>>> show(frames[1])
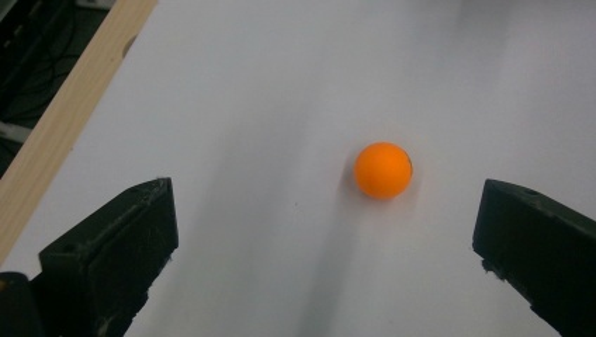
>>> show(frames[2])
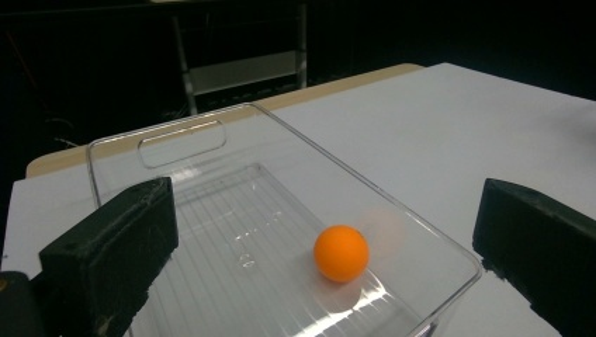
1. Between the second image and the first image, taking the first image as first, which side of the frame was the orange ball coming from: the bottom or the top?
the top
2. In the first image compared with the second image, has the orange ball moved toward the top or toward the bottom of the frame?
toward the top
